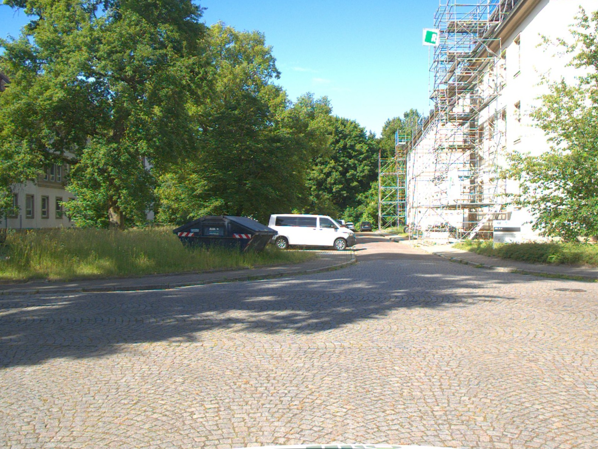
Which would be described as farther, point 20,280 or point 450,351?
point 20,280

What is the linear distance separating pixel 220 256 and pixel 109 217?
2829 cm

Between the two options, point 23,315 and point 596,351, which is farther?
point 23,315

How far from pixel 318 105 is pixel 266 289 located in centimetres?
5166

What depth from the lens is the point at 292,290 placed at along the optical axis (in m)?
13.4

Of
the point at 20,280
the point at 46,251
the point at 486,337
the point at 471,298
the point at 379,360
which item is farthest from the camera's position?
the point at 46,251

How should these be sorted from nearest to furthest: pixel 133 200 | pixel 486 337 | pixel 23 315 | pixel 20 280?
pixel 486 337 < pixel 23 315 < pixel 20 280 < pixel 133 200

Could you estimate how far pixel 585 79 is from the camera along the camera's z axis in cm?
2192

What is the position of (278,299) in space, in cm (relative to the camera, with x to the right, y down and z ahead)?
(-38, 137, 1155)

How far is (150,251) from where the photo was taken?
2013 centimetres

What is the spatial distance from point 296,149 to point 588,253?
115ft

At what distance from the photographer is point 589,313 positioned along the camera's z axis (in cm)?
979

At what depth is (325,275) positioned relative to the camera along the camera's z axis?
57.6 feet

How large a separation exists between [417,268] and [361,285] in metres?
5.81

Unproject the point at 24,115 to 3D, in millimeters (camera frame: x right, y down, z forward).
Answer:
(-15871, -6019, 35455)

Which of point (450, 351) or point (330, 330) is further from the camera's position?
point (330, 330)

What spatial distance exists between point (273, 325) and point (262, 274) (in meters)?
9.34

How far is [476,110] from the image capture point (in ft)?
130

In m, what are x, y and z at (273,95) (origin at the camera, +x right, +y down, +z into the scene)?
(-2.60, -12.42, 60.93)

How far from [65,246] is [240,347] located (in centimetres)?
1248

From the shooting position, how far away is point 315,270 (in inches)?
800

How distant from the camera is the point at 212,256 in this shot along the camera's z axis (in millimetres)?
20700

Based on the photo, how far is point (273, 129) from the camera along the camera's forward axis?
6343cm
